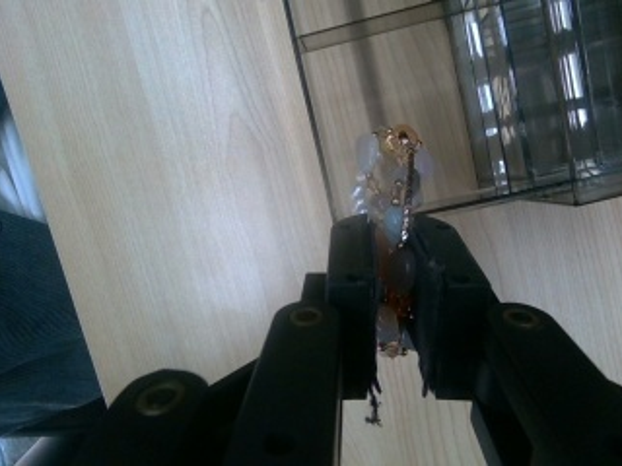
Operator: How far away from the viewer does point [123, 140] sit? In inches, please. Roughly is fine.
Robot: It's roughly 10 inches from the lens.
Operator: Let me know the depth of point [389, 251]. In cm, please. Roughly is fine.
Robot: About 10 centimeters.
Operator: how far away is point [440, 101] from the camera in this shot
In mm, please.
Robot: Roughly 232 millimeters from the viewpoint.
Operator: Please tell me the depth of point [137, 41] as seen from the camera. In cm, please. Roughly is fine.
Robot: Its depth is about 25 centimeters.
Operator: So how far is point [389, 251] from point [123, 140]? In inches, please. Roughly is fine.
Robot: approx 8 inches
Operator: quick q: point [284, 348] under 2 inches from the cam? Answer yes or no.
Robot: no
